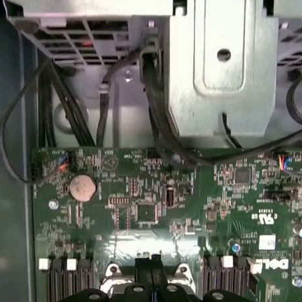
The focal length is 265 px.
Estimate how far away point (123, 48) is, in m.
0.161
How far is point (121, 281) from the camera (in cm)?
20.3
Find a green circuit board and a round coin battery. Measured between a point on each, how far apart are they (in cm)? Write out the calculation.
Green circuit board: at (142, 197), depth: about 20.5 cm
Round coin battery: at (83, 187), depth: about 19.8 cm
Offset in the image plane: about 4.5 cm
Depth offset = 20.5 - 19.8 = 0.7 cm
Distance = sqrt(offset in the image plane^2 + depth offset^2) = sqrt(4.5^2 + 0.7^2) = 4.6 cm
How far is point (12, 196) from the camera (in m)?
0.177
